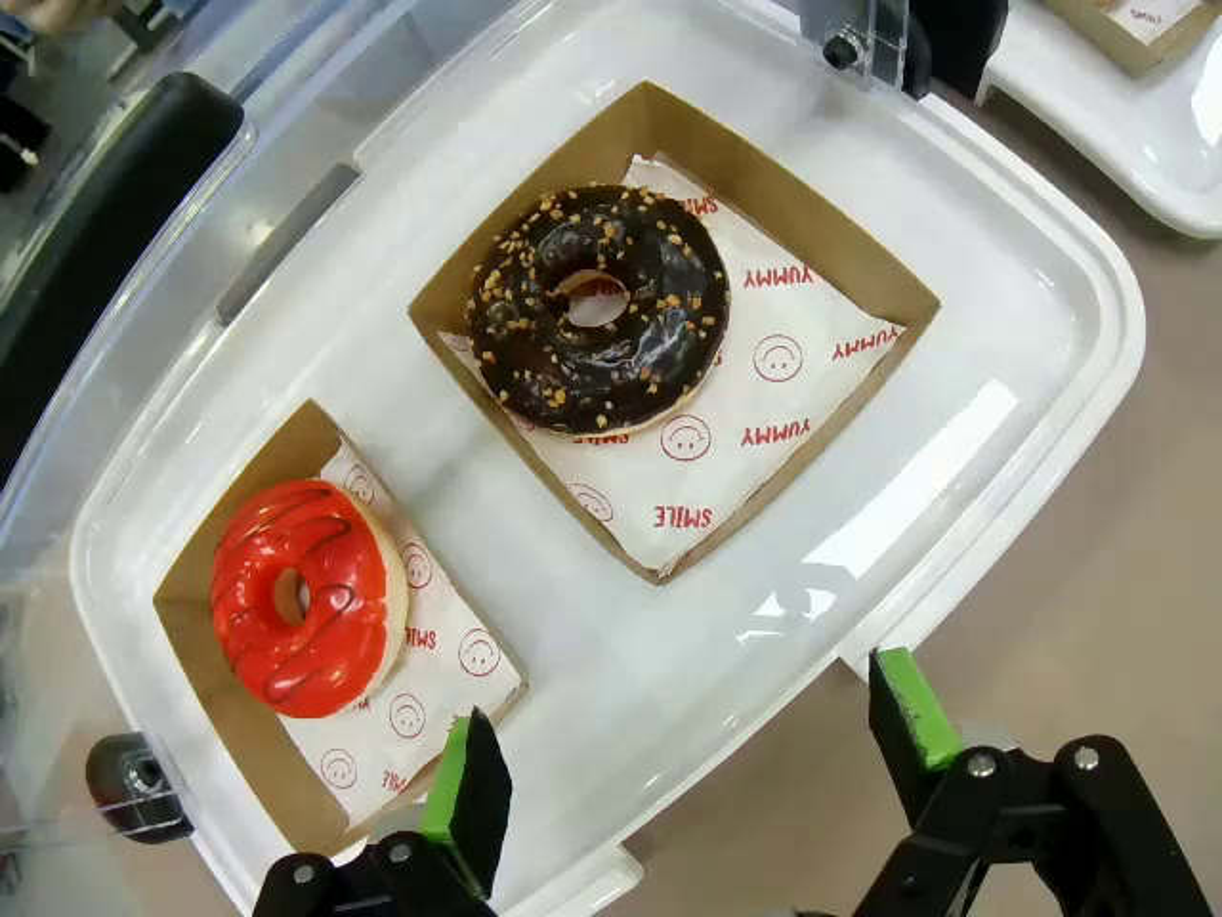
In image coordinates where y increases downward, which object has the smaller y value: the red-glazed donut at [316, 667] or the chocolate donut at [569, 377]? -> the chocolate donut
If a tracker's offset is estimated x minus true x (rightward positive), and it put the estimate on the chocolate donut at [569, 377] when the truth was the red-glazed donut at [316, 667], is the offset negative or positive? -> positive
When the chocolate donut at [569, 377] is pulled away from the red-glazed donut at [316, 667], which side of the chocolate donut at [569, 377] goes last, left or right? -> left
